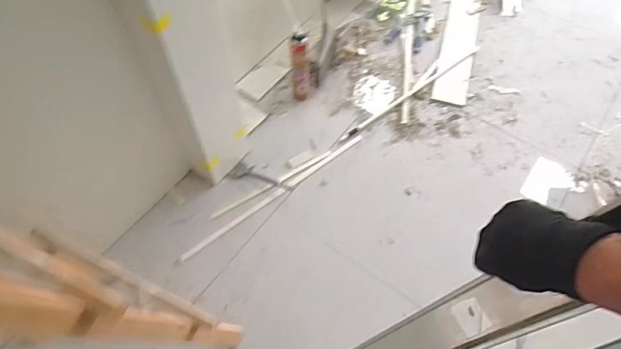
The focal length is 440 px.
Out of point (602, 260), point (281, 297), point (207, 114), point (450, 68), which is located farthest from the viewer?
point (450, 68)

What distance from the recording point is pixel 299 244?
1370mm

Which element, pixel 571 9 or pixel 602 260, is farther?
pixel 571 9

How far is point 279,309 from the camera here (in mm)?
1296

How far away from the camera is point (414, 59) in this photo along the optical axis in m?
1.614

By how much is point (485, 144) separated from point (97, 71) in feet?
3.867

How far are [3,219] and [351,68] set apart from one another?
3.811 feet

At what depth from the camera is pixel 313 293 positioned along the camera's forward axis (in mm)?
1322

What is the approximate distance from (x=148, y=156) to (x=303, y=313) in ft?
2.102

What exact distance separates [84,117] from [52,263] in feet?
1.481

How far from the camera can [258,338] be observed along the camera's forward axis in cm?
125.3

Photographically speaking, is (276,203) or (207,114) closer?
(207,114)

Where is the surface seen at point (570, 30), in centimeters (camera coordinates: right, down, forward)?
(96.3, -53.3, 162.0)

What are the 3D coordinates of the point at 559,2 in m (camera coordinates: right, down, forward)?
(0.943, -0.650, 1.650)

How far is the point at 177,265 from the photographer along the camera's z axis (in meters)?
1.304

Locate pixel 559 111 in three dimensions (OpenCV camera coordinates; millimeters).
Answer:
(856, -218, 1503)

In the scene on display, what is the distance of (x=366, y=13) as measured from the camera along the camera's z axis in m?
1.690

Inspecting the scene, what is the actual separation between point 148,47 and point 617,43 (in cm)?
158.9

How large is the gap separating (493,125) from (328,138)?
0.561 m

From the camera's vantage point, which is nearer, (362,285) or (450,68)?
(362,285)

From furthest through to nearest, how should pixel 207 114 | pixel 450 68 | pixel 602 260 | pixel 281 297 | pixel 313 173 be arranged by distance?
pixel 450 68, pixel 313 173, pixel 281 297, pixel 207 114, pixel 602 260

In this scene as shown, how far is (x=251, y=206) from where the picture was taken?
140.9 cm

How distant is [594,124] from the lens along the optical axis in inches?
57.12
